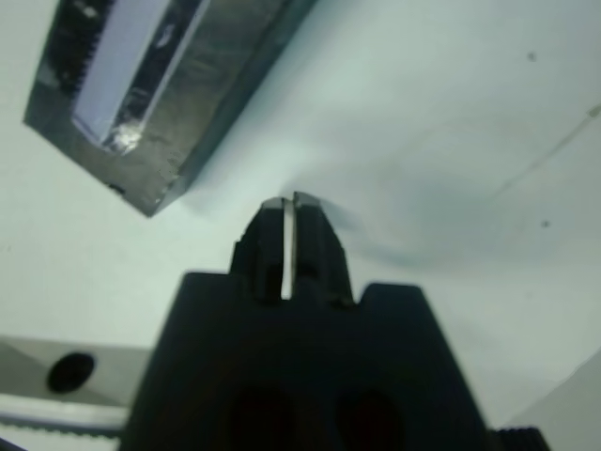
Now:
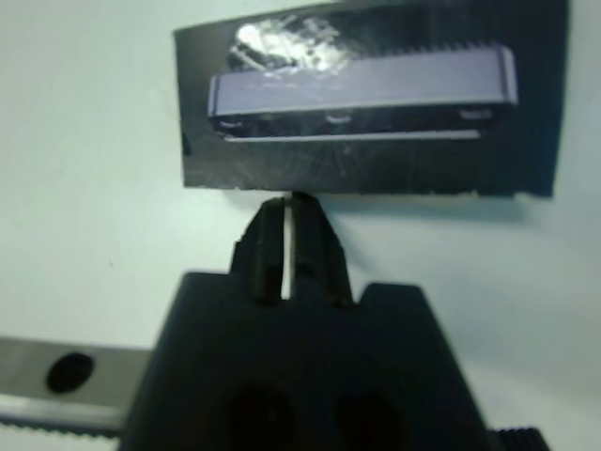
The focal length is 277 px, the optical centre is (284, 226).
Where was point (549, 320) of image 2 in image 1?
[369, 57]
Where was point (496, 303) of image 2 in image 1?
[312, 48]
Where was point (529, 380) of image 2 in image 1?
[361, 137]
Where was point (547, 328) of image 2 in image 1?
[368, 67]
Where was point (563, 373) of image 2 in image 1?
[394, 122]
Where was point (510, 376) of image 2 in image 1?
[342, 137]
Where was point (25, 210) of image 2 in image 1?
out of view
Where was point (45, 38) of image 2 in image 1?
out of view
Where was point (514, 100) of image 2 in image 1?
out of view
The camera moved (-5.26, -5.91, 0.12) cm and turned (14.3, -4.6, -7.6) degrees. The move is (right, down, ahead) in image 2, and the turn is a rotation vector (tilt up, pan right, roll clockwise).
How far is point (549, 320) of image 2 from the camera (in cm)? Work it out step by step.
In image 1: (369, 57)
Lens distortion: too large to triangulate
Depth by eye ≈ 9.4 cm
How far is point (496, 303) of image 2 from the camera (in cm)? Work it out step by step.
In image 1: (312, 48)
Lens distortion: small
Corrected for the turn = (312, 48) rotated by (-14.3, 4.6, 7.6) degrees = (347, 138)
Disparity in y = 138 − 303 = -165 px
Pixels from centre = 138 − 226 = -88 px
Depth = (focal length × move down − pixels from centre × move ahead) ÷ disparity = (277 × (-5.91) − (-88) × 0.12) ÷ (-165) = (-1637.07 − (-10.56)) ÷ (-165) = -1626.51 ÷ (-165) = 9.9 cm
